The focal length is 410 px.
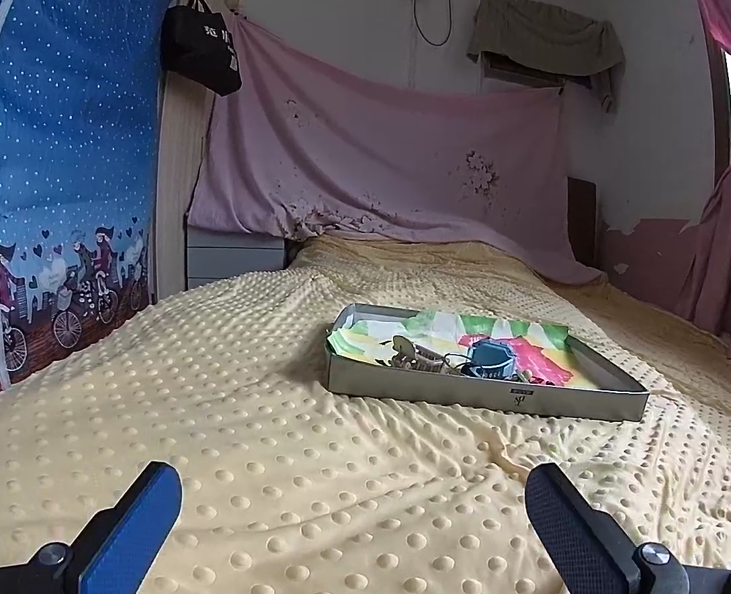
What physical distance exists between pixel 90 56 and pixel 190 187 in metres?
0.845

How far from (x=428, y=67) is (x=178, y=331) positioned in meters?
1.936

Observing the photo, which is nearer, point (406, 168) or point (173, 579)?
point (173, 579)

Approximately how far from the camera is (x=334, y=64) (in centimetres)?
185.0

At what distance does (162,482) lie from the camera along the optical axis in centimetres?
9.1

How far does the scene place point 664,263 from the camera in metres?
1.353

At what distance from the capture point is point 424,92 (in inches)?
73.60

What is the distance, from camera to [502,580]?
0.175m

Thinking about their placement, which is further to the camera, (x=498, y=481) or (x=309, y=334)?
(x=309, y=334)

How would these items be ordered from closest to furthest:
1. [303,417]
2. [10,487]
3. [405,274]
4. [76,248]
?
[10,487]
[303,417]
[76,248]
[405,274]

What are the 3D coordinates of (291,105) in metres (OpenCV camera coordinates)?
(-0.340, -0.921, 1.811)

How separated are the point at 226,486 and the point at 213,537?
40 mm

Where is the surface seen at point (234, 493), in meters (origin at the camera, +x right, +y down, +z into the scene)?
(-0.079, 0.117, 0.220)

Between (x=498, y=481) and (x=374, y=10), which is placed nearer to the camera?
(x=498, y=481)

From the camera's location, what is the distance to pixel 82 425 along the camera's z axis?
234mm

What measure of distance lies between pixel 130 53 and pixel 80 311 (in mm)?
759

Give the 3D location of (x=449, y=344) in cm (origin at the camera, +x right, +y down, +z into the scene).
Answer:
(11.8, 6.5, 56.7)

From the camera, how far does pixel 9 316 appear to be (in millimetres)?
607

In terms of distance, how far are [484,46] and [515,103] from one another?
332 mm

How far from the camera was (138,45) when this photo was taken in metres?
0.951

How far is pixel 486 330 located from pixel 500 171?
1.518m

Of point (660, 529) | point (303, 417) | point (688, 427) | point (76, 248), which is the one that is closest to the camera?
point (660, 529)

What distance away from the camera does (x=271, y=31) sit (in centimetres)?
182.5
